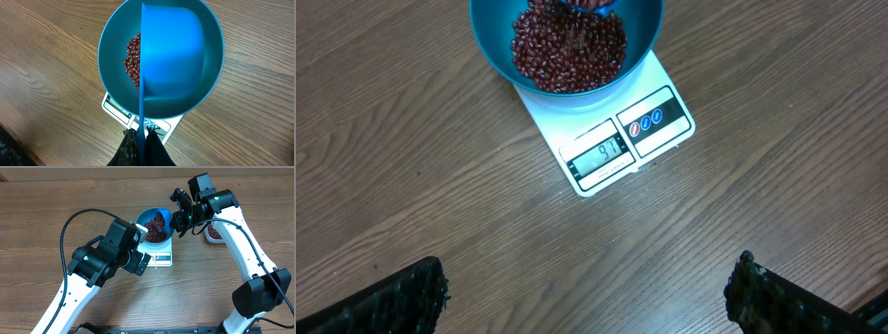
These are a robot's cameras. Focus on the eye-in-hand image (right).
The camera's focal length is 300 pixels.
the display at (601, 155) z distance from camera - 33 cm
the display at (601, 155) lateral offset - Right: 1 cm
